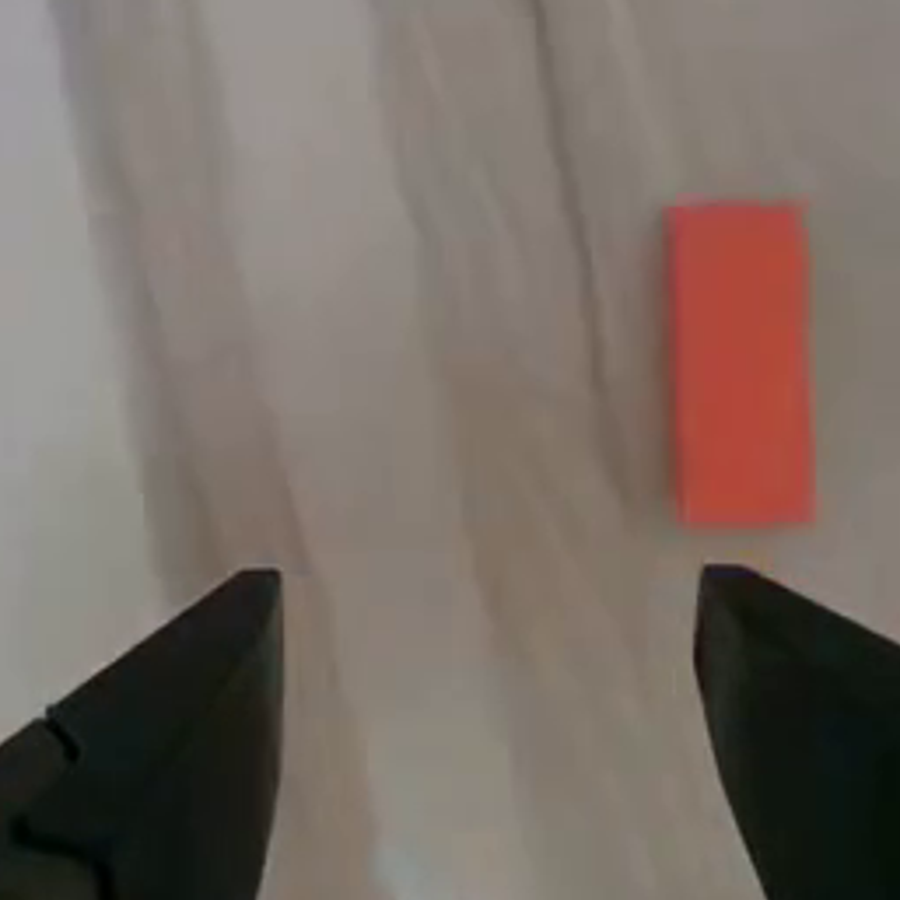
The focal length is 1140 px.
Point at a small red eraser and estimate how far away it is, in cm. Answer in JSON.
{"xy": [737, 239], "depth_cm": 16.8}
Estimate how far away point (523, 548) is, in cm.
17.1
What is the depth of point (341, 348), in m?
0.170
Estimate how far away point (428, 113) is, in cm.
17.0
